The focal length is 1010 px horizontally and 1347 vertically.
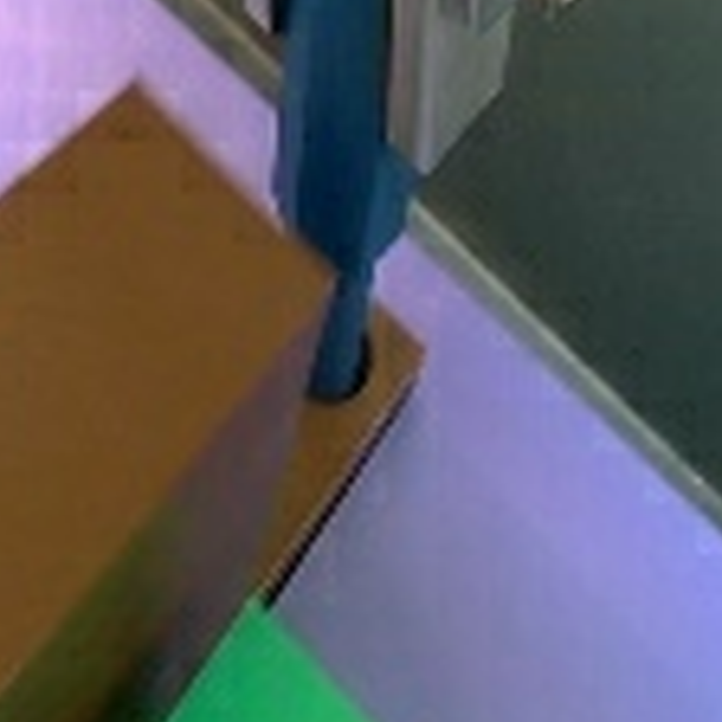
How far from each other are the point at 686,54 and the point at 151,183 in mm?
188

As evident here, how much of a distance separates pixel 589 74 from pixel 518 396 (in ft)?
0.29

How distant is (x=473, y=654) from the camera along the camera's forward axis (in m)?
0.18

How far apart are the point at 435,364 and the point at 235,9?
144 millimetres

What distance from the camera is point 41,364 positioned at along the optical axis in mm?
94

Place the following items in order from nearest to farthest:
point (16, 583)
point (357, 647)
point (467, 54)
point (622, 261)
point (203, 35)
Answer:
point (16, 583) → point (467, 54) → point (357, 647) → point (622, 261) → point (203, 35)

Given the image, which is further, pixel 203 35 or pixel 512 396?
pixel 203 35

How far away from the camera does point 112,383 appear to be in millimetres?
95

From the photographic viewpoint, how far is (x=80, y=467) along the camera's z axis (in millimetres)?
91

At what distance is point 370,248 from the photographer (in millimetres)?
170

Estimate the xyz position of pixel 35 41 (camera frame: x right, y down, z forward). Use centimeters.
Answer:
(-7.3, -5.4, 22.0)

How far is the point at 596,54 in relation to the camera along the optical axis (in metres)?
0.27

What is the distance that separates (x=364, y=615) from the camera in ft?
0.60

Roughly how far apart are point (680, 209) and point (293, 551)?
14.3 cm

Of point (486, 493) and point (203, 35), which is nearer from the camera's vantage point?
point (486, 493)

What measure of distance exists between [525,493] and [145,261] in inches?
4.62

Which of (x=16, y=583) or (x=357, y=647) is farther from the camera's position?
(x=357, y=647)

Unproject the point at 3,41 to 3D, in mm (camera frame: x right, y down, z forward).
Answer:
(-80, -53, 217)

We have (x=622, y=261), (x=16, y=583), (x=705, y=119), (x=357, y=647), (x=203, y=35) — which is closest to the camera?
(x=16, y=583)

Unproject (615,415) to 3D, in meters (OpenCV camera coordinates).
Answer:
(0.072, 0.011, 0.289)

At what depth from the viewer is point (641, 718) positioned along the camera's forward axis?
0.19 meters

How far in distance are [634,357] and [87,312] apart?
0.22 m

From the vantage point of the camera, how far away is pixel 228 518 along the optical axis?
116mm
